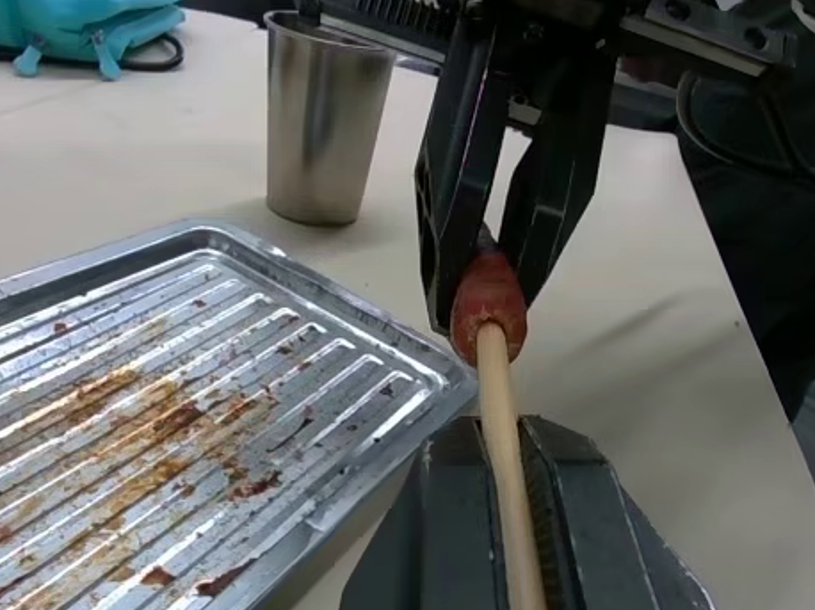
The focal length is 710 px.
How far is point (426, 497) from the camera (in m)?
0.07
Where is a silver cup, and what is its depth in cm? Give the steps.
Position in the image: (324, 118)
Opposite edges: (267, 119), (381, 119)
Span in the image = 381 - 267 = 114 px
True span: about 5.5 cm
Distance from the camera = focal length * true span / span in the image = 710 * 5.5 / 114 = 34.3 cm
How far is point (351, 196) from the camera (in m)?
0.36
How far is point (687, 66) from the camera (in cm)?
16.0
